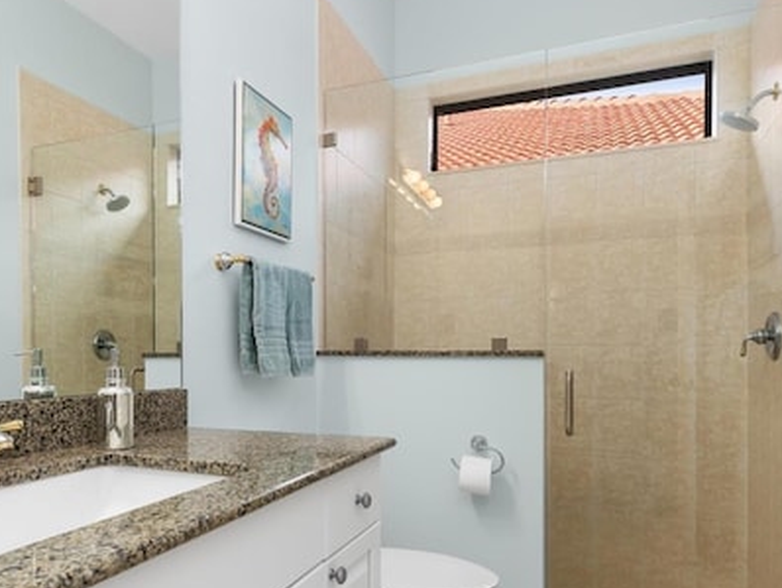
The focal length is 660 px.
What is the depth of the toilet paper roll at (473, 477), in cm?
215.8
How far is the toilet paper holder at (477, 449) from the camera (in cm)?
222.9
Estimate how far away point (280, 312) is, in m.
1.940
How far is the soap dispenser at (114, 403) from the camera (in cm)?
131.9
